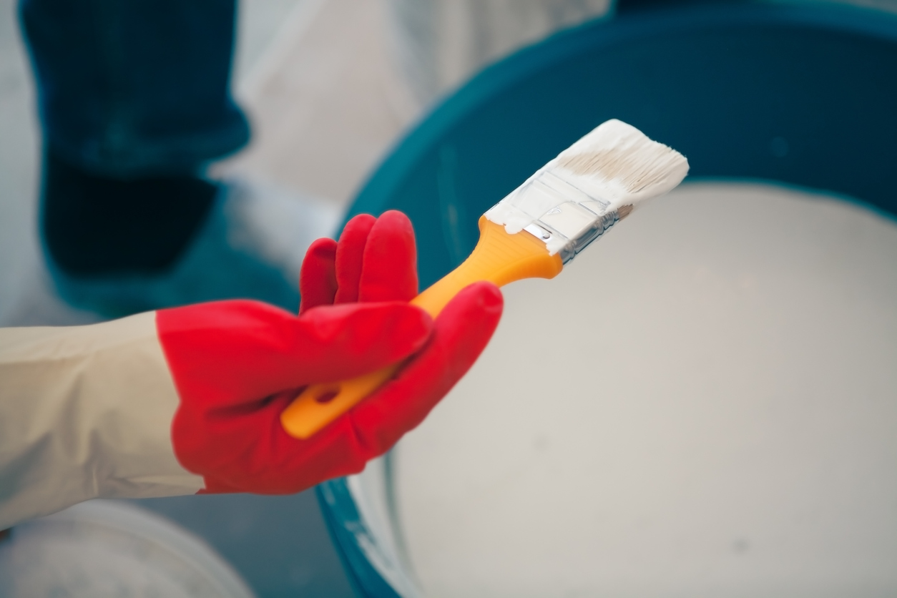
- The blurred shoe: how wide in cm?
- Best guess: 10 cm.
- Let me know whether the paint brush exceeds 6 cm in width.
- No.
- What would a ruler say the paint brush is, lengthwise in cm?
- My estimate is 21 cm.
- Looking at this picture, how long is the yellow plastic handle in cm?
- About 14 cm, I think.
- What is the depth value of the red rubber glove in cm?
- About 41 cm from the camera.
